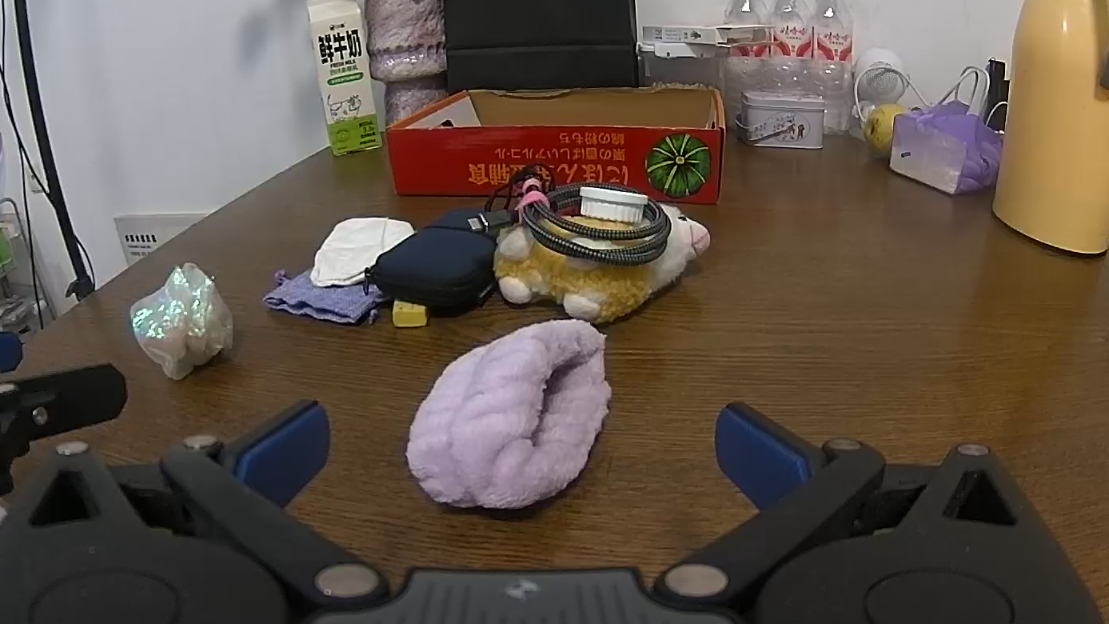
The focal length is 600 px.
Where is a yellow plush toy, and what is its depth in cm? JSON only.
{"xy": [600, 294], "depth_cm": 33.1}
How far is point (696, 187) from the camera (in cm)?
51.4
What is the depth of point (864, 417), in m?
0.250
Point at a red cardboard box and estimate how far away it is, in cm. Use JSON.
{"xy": [658, 142], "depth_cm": 50.5}
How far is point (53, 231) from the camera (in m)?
1.334
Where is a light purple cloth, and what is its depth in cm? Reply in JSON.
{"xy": [507, 427], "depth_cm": 20.8}
